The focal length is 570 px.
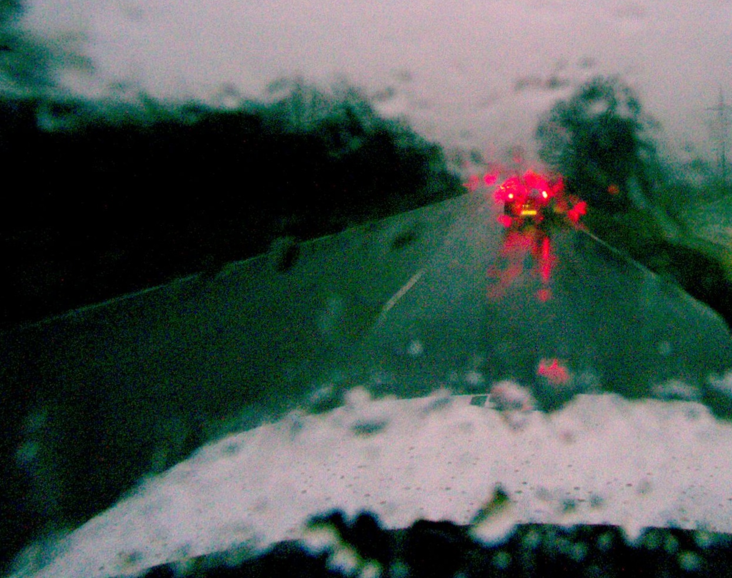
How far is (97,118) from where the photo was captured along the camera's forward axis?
18961mm

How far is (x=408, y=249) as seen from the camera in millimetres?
13659

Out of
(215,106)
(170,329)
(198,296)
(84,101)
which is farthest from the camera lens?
(215,106)

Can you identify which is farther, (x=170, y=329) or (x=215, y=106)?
(x=215, y=106)

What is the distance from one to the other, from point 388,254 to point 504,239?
266 inches

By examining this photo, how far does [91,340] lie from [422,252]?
7.20 m

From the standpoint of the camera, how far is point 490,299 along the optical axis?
24.1 ft

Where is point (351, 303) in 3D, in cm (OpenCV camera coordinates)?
(-13, 16, 772)

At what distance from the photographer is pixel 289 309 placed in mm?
7699

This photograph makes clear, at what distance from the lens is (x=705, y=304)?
20.9 feet

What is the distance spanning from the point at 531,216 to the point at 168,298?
39.6 ft

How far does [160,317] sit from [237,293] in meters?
1.39

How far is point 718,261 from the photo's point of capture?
27.9 ft

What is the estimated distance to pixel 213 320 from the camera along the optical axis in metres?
7.25

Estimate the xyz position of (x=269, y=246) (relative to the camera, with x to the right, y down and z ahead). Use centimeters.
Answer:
(-215, -106, 1467)

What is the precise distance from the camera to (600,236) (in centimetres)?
1455

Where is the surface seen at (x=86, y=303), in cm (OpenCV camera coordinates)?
(-344, 9, 864)

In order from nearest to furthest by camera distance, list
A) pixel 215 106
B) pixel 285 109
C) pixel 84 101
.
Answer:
pixel 84 101 → pixel 215 106 → pixel 285 109

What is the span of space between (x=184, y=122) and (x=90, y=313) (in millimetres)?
13591

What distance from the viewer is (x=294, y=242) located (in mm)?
15444

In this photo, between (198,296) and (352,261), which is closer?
(198,296)

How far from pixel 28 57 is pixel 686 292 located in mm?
14855

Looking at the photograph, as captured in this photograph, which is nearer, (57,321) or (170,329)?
(170,329)
